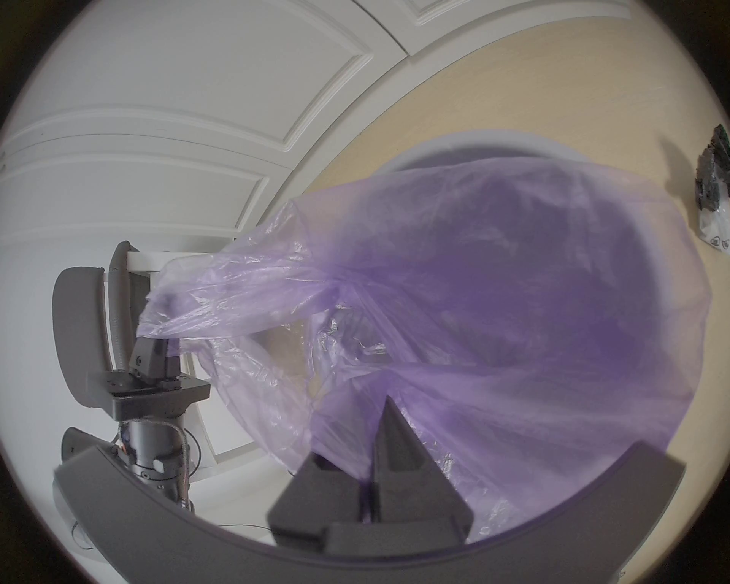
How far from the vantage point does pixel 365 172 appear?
42.6 centimetres

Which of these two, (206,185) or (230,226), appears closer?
(206,185)

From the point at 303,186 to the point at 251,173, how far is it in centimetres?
17.5

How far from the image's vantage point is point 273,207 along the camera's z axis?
0.61 metres

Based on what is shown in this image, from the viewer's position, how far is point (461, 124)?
0.886ft

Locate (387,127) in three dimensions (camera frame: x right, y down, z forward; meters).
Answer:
(0.052, -0.382, 0.373)

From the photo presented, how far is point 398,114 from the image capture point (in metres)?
0.35

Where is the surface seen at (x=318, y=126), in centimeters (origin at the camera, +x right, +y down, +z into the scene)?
(-10.9, -38.9, 37.0)

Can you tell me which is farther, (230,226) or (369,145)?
(230,226)

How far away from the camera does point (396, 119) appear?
0.36 meters

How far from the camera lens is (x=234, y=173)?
41.3cm

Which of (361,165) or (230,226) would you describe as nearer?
(361,165)

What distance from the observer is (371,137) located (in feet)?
1.34

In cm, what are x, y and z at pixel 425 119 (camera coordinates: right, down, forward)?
(12.4, -35.4, 31.2)

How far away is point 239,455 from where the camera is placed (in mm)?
247

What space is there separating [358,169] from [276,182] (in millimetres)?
256

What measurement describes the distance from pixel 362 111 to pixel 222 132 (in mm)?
321

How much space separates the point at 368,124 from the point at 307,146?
163 mm

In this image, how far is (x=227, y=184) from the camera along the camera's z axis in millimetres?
439

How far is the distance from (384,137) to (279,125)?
24.2 cm

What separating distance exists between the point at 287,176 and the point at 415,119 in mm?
378
